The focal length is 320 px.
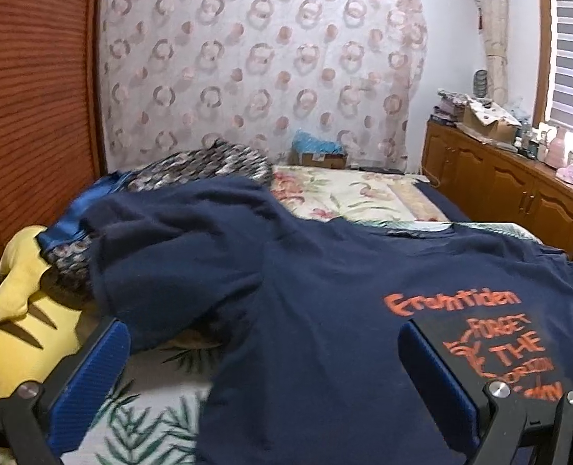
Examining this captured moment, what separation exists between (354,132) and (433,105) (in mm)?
704

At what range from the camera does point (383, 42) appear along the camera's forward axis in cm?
187.5

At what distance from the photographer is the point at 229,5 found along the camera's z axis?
5.465ft

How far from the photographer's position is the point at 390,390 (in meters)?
0.217

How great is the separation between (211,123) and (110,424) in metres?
2.076

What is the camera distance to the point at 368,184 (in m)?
1.460

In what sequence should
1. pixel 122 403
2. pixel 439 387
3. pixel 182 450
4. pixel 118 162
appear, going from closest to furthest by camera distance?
1. pixel 439 387
2. pixel 182 450
3. pixel 122 403
4. pixel 118 162

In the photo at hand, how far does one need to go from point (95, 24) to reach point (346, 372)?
1.367 m

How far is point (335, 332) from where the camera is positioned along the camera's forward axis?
0.886 feet

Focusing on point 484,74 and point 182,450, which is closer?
point 182,450

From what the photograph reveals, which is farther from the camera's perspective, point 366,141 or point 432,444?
point 366,141

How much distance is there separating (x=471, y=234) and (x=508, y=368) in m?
0.252

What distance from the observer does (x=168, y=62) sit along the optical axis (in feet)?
5.831

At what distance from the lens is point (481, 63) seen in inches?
77.67

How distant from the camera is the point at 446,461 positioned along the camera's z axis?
0.535ft

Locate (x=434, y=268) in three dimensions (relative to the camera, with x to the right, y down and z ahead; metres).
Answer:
(0.185, 0.045, 0.368)

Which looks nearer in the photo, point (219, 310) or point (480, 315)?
point (219, 310)

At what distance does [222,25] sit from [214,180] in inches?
75.56

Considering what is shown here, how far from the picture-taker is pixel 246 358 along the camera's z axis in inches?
8.27

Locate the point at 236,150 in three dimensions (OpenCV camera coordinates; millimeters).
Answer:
(-72, -120, 455)

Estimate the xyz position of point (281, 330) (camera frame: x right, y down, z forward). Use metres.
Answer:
(-0.003, 0.076, 0.239)

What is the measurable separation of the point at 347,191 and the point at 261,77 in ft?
3.587

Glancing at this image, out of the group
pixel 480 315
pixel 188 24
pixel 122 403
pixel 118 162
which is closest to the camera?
pixel 122 403
